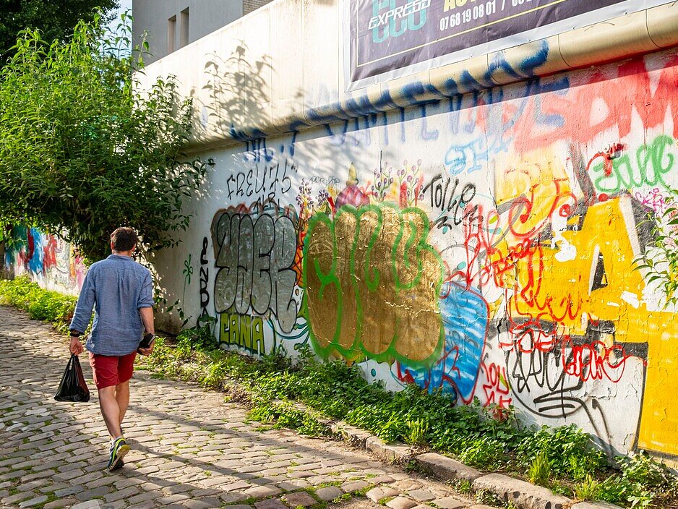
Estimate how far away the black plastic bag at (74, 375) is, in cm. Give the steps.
Opposite edges: (72, 354), (72, 402)
Real size ≈ 38.3 cm
Size in the image = 402 - 354 = 48 px
Focal length ≈ 680 px
Depth = focal length × real size / size in the image = 680 × 38.3 / 48 = 542.6 cm
